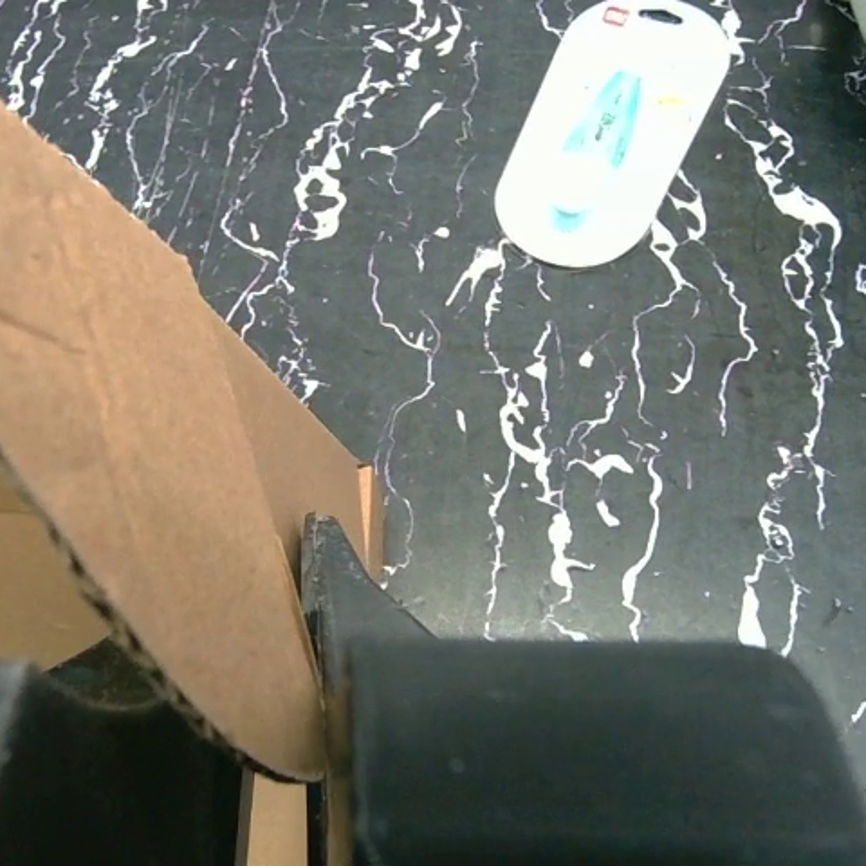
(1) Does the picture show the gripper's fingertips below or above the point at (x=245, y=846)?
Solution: above
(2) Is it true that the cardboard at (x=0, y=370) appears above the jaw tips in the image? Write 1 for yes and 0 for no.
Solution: 1
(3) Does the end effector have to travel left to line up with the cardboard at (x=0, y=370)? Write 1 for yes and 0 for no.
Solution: 1
